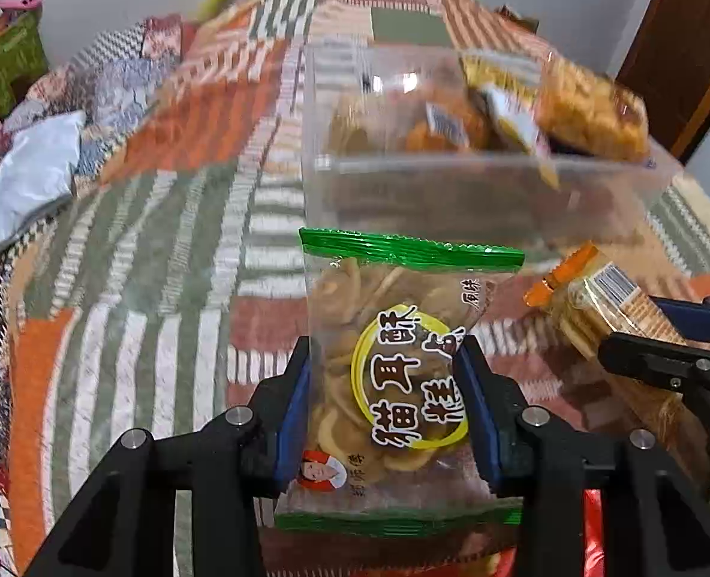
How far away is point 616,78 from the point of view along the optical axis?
161.9 centimetres

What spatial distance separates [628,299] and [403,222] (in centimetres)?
12.1

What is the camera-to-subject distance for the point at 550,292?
0.505 feet

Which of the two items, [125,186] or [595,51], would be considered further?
[595,51]

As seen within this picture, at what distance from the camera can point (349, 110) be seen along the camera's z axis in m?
0.184

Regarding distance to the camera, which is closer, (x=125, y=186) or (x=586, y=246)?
(x=586, y=246)

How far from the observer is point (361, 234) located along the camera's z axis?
132 millimetres

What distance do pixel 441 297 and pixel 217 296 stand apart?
13.1 cm

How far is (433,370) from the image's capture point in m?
0.104

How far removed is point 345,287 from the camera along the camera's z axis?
0.410 ft

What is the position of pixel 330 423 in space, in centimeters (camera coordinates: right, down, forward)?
(-0.8, 4.0, 10.3)

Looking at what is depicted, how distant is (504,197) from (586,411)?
4.85 inches

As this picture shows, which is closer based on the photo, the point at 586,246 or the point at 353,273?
the point at 353,273

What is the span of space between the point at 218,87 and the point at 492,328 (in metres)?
0.351

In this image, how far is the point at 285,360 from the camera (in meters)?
0.179

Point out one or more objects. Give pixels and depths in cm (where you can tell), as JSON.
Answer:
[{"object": "green box", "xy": [11, 58]}, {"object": "wooden door", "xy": [707, 16]}, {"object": "patchwork quilt", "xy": [149, 256], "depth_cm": 20.6}, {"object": "white cloth", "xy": [11, 190]}]

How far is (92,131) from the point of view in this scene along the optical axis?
1.756ft

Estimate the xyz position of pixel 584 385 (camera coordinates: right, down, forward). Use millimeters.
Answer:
(117, 54, 160)
